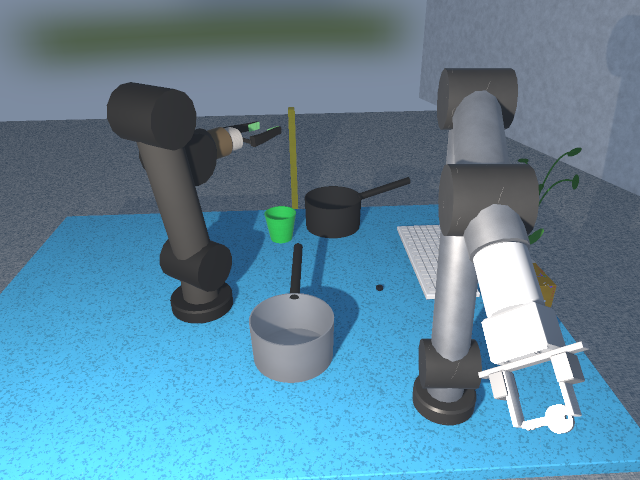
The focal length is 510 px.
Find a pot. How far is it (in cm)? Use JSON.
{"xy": [292, 328], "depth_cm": 112.8}
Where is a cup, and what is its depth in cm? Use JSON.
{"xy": [280, 227], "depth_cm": 143.7}
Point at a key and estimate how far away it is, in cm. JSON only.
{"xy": [552, 420], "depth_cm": 46.9}
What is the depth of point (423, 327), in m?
1.133
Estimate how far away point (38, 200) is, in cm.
368.2
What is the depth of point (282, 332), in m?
1.117
